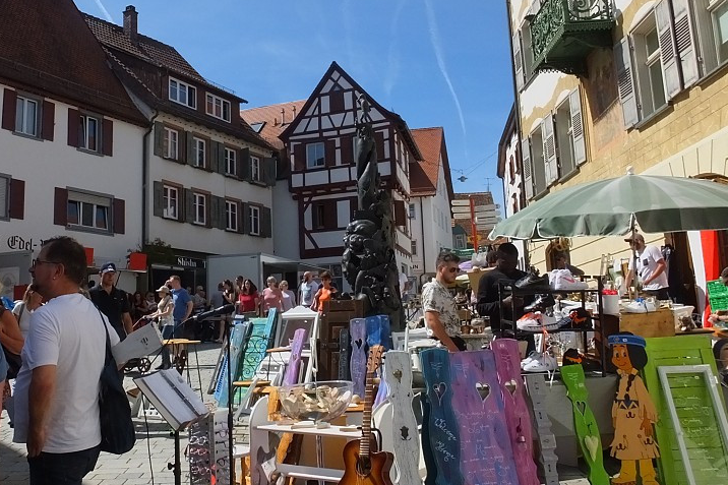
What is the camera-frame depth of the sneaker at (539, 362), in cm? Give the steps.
Edges: (520, 362), (556, 362)
Real span parallel to the image plane ≈ 29.3 cm
Apparent span = 556 − 520 = 36 px
Focal length ≈ 730 px
Depth = focal length × real span / apparent span = 730 × 29.3 / 36 = 594.1 cm
